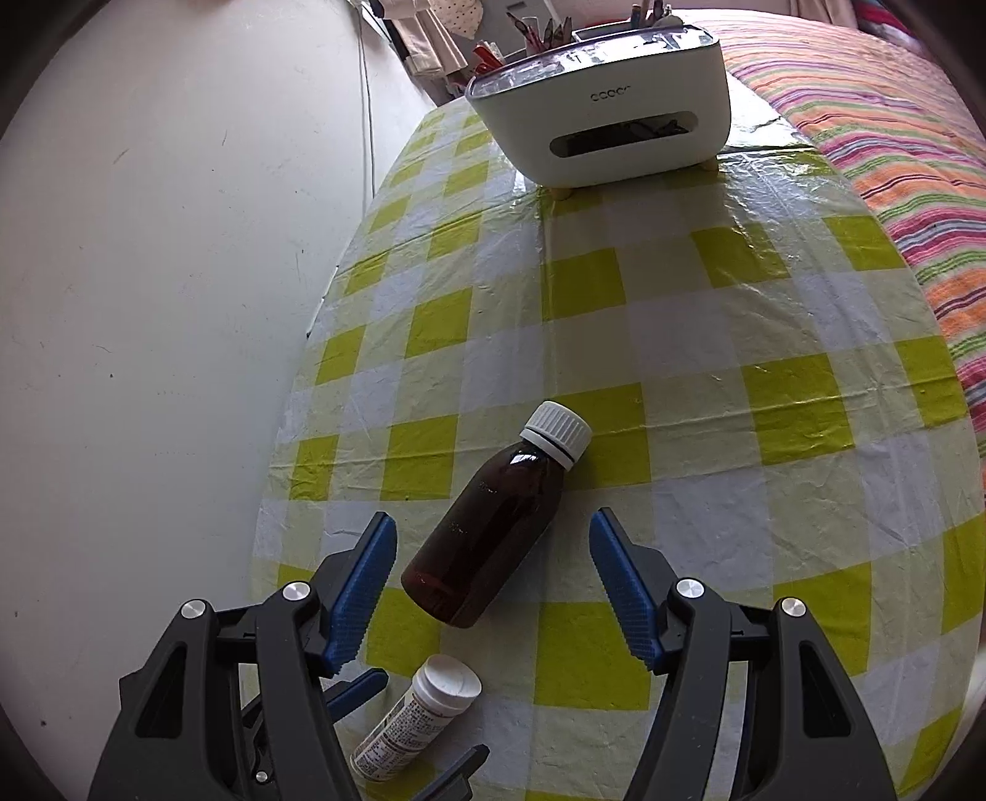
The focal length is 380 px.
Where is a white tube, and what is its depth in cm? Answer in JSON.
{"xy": [416, 721], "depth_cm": 14.3}
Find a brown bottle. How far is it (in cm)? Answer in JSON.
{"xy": [489, 530], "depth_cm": 16.0}
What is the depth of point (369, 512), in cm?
24.0
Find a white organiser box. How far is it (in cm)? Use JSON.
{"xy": [607, 116], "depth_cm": 19.6}
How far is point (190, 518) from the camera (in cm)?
39.6
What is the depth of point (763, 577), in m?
0.124
